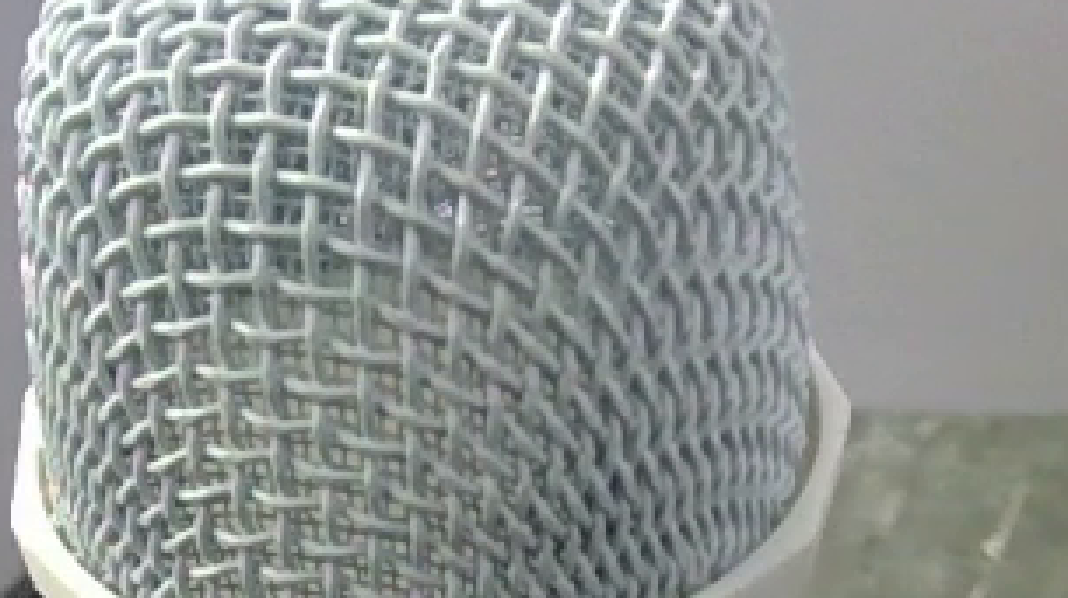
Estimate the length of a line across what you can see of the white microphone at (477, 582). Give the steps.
Physical size ≈ 4.4 cm
Edge pixels: (36, 578), (802, 585)
Size in the image = √((802 − 36)² + (585 − 578)²) = 766 px
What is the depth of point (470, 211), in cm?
7.4
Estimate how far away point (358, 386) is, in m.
0.076
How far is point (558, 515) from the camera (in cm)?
8.0
